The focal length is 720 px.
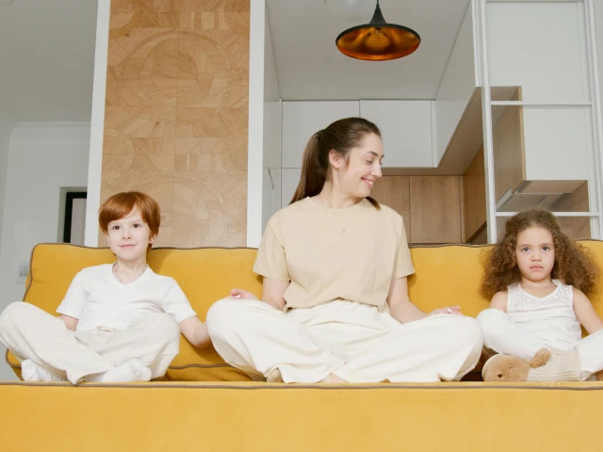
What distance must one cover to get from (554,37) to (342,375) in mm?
2813

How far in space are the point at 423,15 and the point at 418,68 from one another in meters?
0.78

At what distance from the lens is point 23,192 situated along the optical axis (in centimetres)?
602

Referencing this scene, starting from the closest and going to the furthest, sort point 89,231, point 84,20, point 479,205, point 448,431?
point 448,431, point 89,231, point 84,20, point 479,205

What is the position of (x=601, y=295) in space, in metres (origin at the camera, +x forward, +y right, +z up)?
(2.05, 0.86, -0.20)

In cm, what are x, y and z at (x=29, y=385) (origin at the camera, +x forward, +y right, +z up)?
(139, -51, -30)

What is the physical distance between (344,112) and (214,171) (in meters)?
2.16

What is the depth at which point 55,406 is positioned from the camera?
4.44 feet

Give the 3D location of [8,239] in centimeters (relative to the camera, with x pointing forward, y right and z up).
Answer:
(594, -236, -11)

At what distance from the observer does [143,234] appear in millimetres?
2063

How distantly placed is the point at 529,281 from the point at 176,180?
6.70 feet

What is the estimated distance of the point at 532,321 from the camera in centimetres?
205

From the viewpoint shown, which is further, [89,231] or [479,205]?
[479,205]

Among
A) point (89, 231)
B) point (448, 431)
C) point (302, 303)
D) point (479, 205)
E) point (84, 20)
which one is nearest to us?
point (448, 431)

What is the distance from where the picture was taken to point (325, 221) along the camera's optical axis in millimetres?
2161

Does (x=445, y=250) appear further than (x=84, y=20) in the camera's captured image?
No

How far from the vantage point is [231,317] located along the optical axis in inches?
66.4

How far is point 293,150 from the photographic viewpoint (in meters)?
5.57

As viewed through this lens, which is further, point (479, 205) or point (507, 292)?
point (479, 205)

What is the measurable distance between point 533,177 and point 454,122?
1.05 m

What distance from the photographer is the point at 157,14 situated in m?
3.86

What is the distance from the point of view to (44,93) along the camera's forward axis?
5450 mm

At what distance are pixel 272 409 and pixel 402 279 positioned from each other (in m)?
0.90
